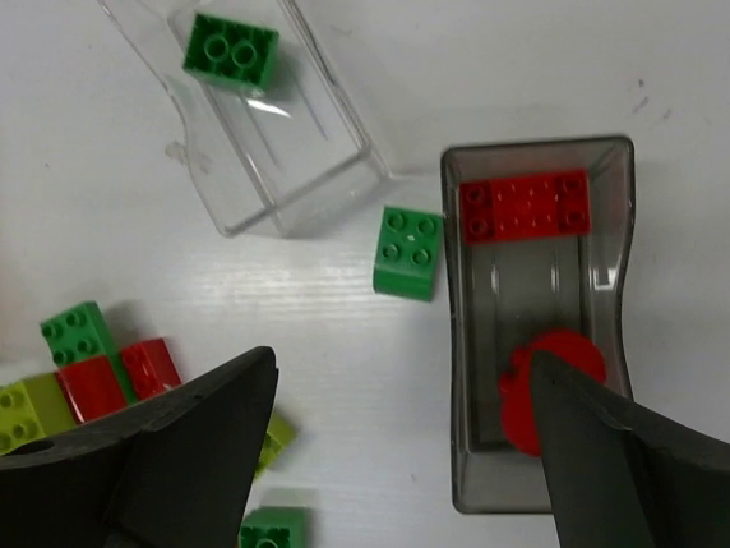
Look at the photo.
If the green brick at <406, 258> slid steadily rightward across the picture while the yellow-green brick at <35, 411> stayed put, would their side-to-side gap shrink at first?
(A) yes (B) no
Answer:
(B)
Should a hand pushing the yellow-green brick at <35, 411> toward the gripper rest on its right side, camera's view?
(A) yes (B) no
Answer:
(B)
